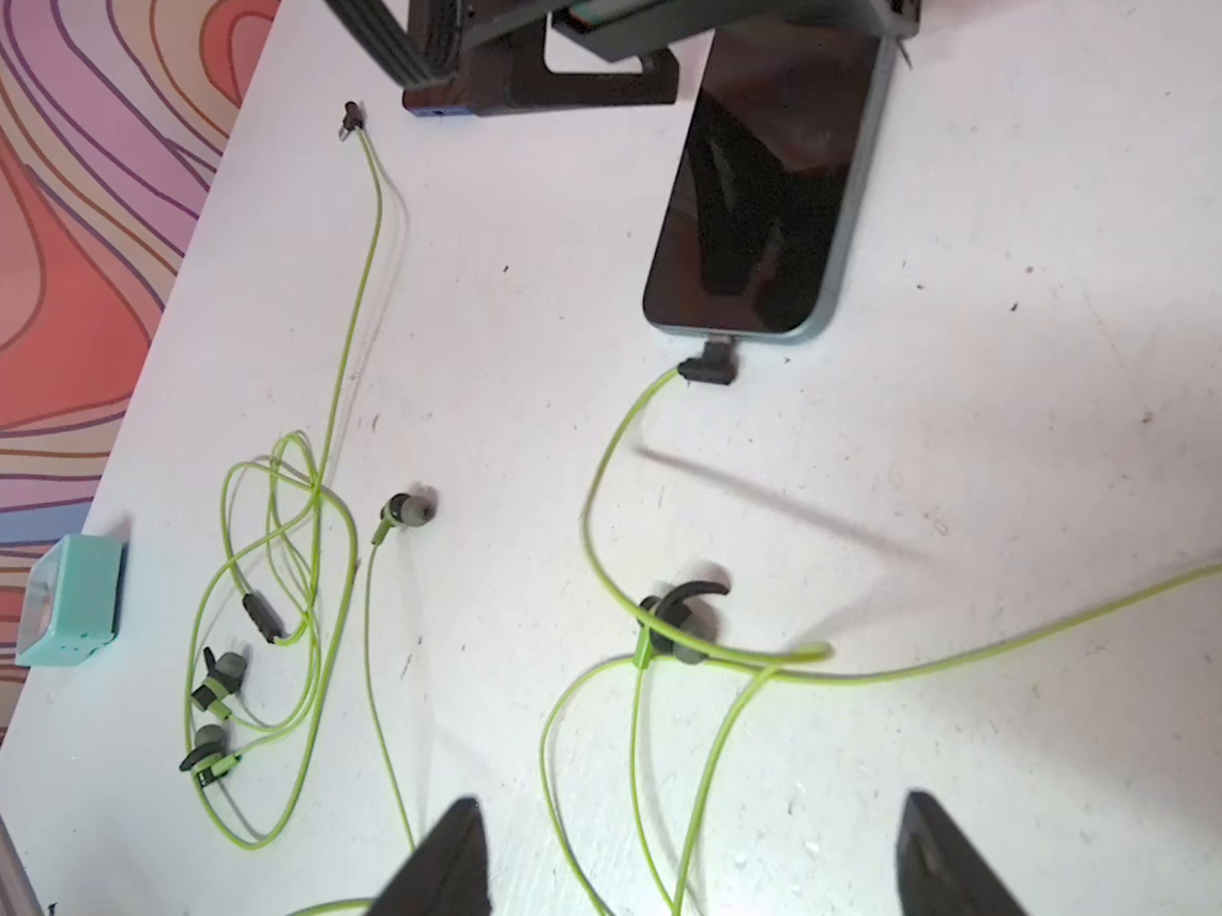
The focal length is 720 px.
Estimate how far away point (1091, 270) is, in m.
0.184
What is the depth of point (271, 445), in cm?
38.8
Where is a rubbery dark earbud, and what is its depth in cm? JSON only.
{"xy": [682, 611], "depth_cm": 21.5}
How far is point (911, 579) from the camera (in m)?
0.189
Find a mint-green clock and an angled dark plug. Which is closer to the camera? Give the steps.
Mint-green clock: at (78, 600), depth ≈ 42.0 cm
Angled dark plug: at (708, 369), depth ≈ 23.7 cm
Compare the depths: 23.7 < 42.0
Answer: angled dark plug
